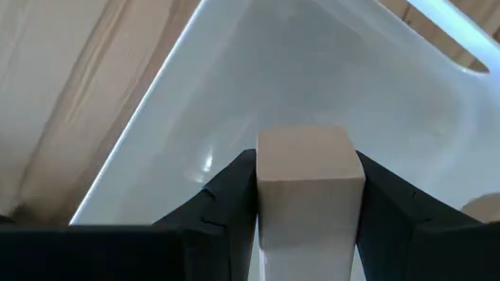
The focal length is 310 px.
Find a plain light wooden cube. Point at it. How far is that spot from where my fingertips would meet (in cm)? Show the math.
Where the fingertips would meet: at (303, 167), depth ≈ 11.0 cm
Plain light wooden cube: at (308, 176), depth ≈ 8.1 cm
Ahead = object depth - fingertip depth = 8.1 - 11.0 = -2.9 cm
Right of the fingertips ≈ -0.1 cm
Down from the fingertips ≈ -0.2 cm
Total distance = sqrt(ahead^2 + right^2 + down^2) = sqrt((-2.9)^2 + (-0.1)^2 + (-0.2)^2) = 2.9 cm
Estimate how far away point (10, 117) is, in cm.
16.8
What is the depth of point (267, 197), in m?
0.082
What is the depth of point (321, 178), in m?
0.081
